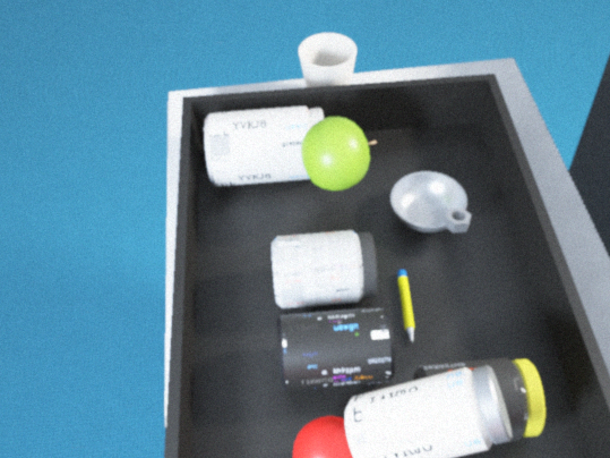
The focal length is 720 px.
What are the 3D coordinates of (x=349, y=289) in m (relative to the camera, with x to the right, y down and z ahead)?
(0.046, 0.063, 0.741)

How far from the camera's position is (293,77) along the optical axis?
2525mm

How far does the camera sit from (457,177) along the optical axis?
2.965 feet

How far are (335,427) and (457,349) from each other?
0.187 metres

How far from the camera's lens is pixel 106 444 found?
167.9 centimetres

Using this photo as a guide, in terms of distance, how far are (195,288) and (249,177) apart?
0.509ft

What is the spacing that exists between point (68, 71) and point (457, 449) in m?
2.364

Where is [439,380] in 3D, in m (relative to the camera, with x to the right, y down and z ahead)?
(0.110, 0.123, 0.581)

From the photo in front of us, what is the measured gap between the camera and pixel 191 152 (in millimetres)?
870

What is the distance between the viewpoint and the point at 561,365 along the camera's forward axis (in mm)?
727

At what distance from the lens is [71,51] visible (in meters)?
2.668

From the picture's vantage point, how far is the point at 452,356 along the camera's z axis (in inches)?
29.15

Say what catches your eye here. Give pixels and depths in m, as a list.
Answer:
- cup (327,56): 0.993 m
- nut (456,217): 0.816 m
- jar (427,421): 0.563 m
- can (335,348): 0.673 m

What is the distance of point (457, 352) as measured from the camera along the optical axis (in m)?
0.744

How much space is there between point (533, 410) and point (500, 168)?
0.349 m
